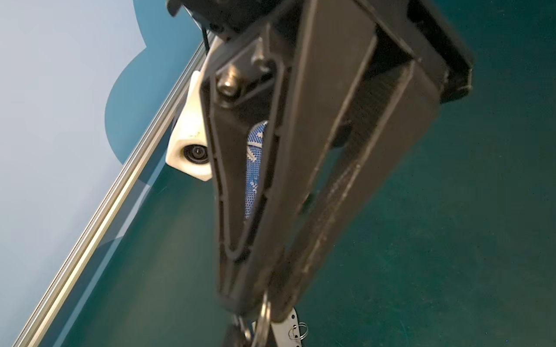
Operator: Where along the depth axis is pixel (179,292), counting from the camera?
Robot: 43.4 centimeters
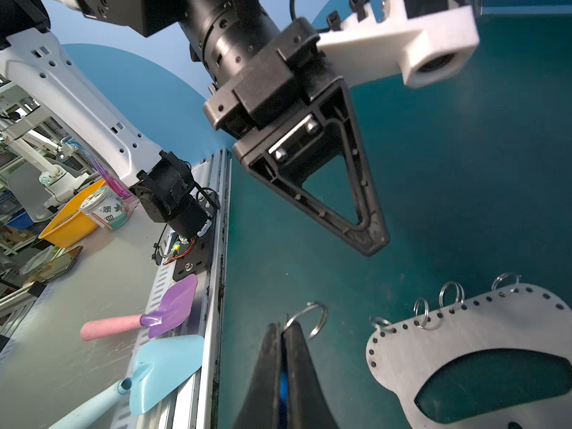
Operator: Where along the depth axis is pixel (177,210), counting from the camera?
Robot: 40.2 centimeters
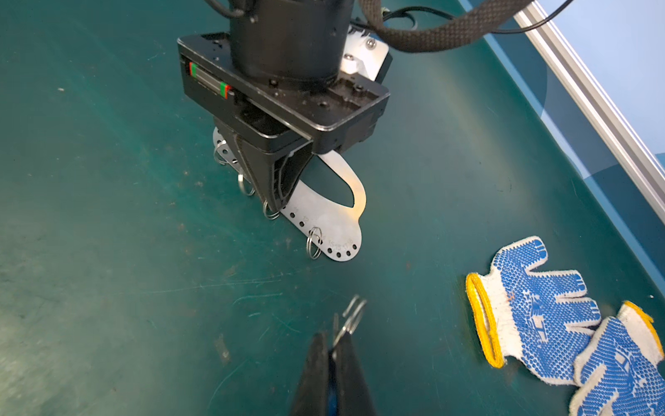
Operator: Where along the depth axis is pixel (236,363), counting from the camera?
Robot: 17.9 centimeters
